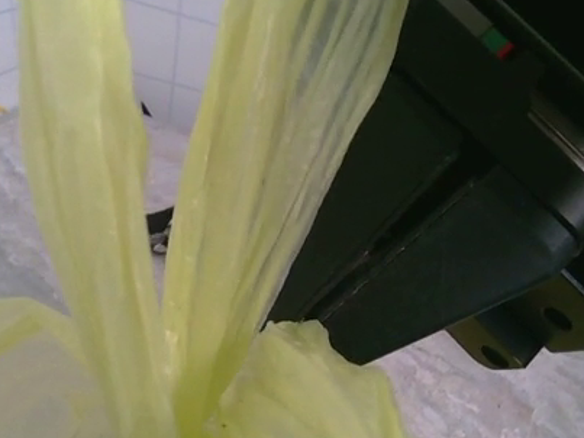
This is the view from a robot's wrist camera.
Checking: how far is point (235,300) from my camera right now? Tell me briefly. From where the picture was taken, point (235,300) is about 9.1 centimetres away.
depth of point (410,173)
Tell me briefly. The camera sees point (410,173) at a depth of 9.6 centimetres.
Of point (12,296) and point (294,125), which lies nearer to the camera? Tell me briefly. Between point (12,296) and point (294,125), the one that comes first in depth is point (294,125).
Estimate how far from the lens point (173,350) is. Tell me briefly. Measured from the camera, point (173,350) is 8.6 centimetres away.
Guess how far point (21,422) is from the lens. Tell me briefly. In this image, the depth of point (21,422) is roughly 33.0 centimetres.
